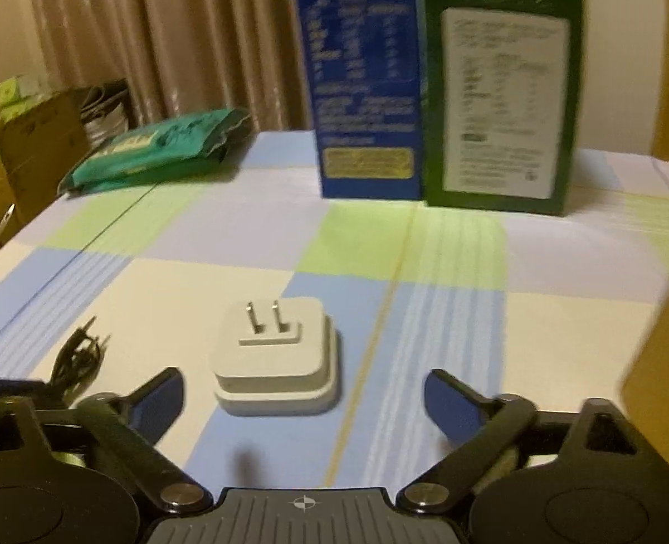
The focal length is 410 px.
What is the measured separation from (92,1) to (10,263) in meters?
1.418

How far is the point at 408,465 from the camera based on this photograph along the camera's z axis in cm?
17.4

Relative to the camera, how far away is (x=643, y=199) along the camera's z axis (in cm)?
33.6

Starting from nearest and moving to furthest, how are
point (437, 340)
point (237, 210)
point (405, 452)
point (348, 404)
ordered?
point (405, 452)
point (348, 404)
point (437, 340)
point (237, 210)

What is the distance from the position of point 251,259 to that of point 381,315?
11.3cm

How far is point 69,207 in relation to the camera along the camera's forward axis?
41.9cm

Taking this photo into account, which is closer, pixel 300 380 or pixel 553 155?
pixel 300 380

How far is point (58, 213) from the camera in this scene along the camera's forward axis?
412mm

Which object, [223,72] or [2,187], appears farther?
[223,72]

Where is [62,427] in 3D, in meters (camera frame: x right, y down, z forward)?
(-0.057, 0.033, 0.070)

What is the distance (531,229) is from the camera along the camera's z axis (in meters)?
0.310

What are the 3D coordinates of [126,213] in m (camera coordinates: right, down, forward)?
(-0.213, -0.061, 0.390)

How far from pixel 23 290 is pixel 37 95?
107.5cm

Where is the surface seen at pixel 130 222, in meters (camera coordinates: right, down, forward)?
(-0.200, -0.049, 0.373)

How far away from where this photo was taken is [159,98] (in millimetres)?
1329

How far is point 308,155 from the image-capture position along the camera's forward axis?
454 mm

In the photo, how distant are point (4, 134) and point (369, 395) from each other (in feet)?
3.482

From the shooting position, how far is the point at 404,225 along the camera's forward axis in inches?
12.85

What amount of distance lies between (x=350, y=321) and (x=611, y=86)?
2.015 feet

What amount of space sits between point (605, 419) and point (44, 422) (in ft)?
0.401

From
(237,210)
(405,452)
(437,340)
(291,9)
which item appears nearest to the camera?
(405,452)

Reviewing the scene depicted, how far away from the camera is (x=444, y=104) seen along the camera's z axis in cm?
28.9
